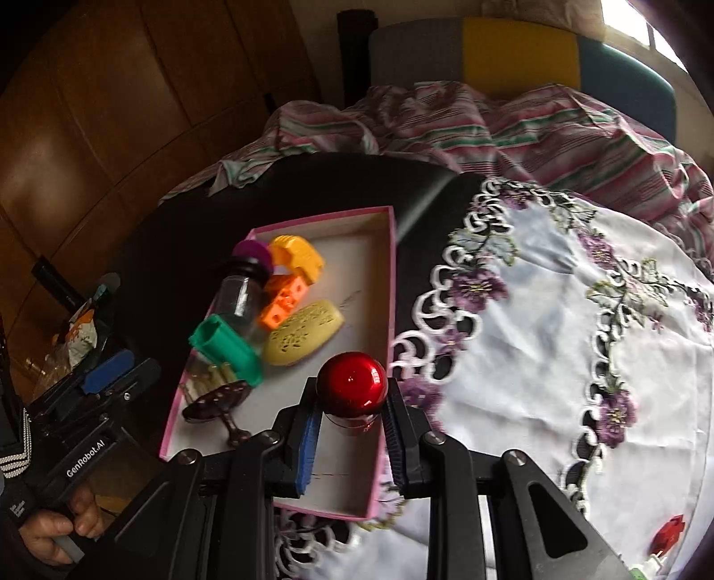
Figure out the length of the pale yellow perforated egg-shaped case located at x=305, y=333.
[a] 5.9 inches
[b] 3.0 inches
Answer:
b
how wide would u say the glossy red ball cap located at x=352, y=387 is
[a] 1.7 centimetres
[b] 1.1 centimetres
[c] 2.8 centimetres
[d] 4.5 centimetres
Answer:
c
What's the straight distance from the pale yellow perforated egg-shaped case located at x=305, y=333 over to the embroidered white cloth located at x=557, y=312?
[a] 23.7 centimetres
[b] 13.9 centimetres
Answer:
a
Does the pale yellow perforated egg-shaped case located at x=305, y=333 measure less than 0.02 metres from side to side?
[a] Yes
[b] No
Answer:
b
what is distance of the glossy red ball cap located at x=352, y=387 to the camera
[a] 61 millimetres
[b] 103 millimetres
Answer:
b
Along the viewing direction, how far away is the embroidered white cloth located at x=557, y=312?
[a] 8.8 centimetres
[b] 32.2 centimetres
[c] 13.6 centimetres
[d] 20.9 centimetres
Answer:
d
